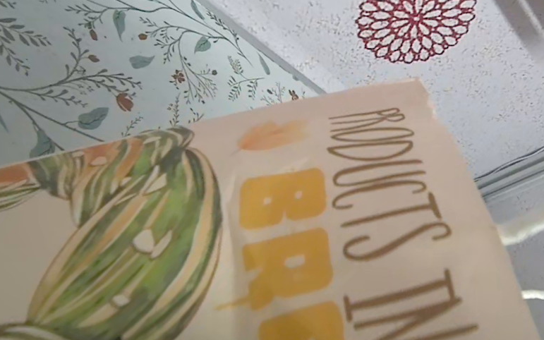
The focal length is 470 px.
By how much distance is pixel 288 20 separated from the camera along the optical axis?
63.9 cm

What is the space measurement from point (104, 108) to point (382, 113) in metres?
0.340

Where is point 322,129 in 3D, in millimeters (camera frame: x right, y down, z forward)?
(14, -11, 128)

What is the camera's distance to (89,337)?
0.111m

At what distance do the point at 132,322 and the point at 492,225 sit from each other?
7.6 cm

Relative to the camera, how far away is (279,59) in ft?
2.114

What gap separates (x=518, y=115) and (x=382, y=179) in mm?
817

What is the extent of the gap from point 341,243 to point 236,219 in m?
0.026

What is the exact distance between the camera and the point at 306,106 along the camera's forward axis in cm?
13.7

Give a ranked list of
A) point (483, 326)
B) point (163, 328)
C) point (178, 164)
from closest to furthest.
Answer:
point (483, 326)
point (163, 328)
point (178, 164)

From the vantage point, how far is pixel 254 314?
0.329 feet

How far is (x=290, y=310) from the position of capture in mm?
98

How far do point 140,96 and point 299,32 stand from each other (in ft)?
0.920

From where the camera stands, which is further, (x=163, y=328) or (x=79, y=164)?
(x=79, y=164)

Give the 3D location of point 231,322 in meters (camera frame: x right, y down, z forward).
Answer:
(-0.007, 0.027, 0.102)

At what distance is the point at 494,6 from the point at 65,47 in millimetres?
530

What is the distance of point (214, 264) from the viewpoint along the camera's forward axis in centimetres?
11.0

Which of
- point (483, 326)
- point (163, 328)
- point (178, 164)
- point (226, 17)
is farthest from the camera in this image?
point (226, 17)

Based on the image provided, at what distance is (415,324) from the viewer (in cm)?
8.9

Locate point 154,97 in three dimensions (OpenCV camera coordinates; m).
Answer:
(-0.106, -0.066, 0.463)

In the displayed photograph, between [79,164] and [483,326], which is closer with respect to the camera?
[483,326]

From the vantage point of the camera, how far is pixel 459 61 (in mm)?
697

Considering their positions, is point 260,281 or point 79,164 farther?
point 79,164
